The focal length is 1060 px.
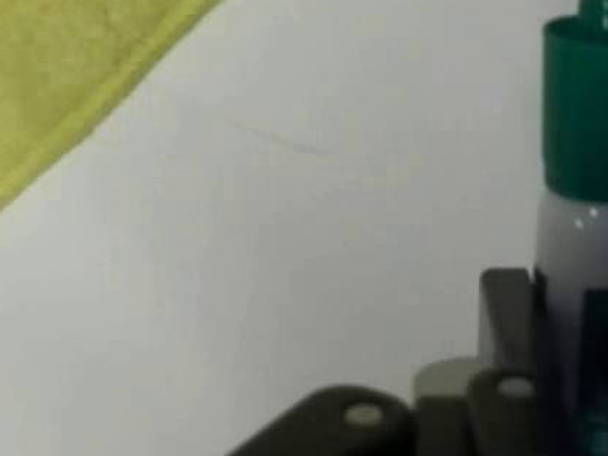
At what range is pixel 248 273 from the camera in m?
0.24

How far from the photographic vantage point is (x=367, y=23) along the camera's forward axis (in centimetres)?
21.2

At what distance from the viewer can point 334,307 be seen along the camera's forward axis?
9.38 inches

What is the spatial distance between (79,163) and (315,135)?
53mm

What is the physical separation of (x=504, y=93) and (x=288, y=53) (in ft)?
0.15

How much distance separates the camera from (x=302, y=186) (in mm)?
228

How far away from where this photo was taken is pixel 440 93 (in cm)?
21.4

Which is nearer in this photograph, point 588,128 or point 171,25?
point 588,128

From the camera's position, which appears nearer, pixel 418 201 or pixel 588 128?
pixel 588 128

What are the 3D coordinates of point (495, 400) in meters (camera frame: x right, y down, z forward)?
(0.023, 0.020, 0.124)

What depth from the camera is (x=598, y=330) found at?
0.15m

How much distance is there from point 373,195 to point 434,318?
32 millimetres

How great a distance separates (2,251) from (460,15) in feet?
0.39

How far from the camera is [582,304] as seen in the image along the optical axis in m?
0.15

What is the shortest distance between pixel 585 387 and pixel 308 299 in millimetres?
91

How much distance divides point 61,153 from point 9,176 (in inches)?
0.53

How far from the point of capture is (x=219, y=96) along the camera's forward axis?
0.735ft

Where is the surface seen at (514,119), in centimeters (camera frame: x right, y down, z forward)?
(4.3, -2.2, 21.3)

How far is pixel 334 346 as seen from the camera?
0.795ft

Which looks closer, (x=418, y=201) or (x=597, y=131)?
(x=597, y=131)

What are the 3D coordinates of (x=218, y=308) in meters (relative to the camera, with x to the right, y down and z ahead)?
(-0.019, 0.018, 0.244)
